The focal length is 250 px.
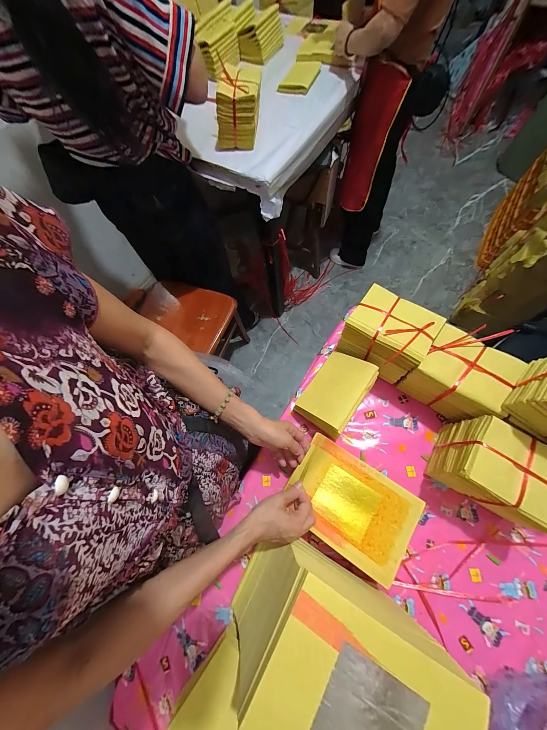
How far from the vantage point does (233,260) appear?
4.892 ft

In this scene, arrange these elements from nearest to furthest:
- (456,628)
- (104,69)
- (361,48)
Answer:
(456,628), (104,69), (361,48)

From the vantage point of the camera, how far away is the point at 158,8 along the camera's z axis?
492 millimetres

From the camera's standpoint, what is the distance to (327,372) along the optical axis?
582mm

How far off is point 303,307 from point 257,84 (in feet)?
3.107

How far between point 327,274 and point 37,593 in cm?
169.0

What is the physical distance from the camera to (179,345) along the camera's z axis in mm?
400

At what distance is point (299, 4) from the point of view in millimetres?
1207

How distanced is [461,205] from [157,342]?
210.1 centimetres

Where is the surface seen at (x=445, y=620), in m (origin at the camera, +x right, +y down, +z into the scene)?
(0.311, 0.463, 0.455)

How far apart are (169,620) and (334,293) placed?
1.543 meters

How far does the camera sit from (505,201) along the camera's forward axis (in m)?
1.496

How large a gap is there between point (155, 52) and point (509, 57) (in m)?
2.143

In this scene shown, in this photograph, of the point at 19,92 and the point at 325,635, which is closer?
the point at 325,635

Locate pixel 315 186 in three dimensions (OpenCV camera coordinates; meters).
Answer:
(0.191, -0.808, 1.136)

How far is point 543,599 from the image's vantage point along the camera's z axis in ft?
1.494

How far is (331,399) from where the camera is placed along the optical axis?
1.797 feet

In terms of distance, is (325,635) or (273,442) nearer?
(325,635)

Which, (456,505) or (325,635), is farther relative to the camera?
(456,505)

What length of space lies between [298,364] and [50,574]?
1.352 m

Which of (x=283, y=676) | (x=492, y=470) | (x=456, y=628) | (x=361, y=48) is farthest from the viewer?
(x=361, y=48)

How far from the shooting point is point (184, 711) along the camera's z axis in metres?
0.353

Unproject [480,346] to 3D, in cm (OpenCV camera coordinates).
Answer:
(39.4, -3.6, 47.9)
